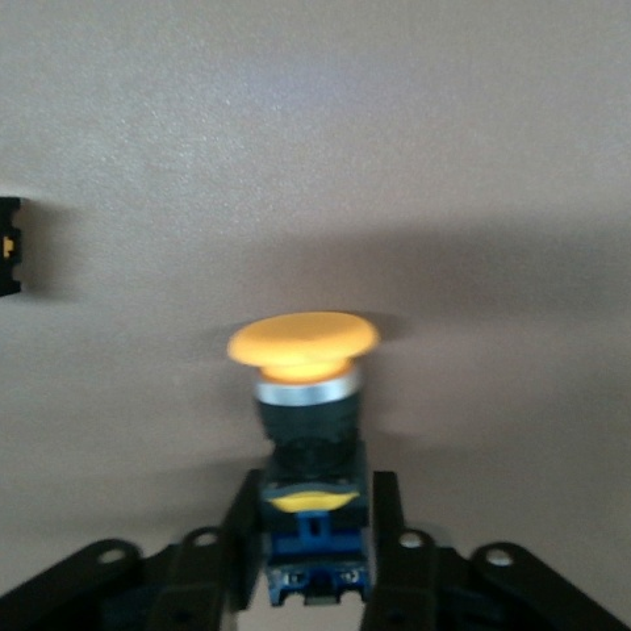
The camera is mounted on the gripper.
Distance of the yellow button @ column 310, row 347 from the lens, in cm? about 13.1 centimetres
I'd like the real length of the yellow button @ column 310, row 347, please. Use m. about 0.040 metres
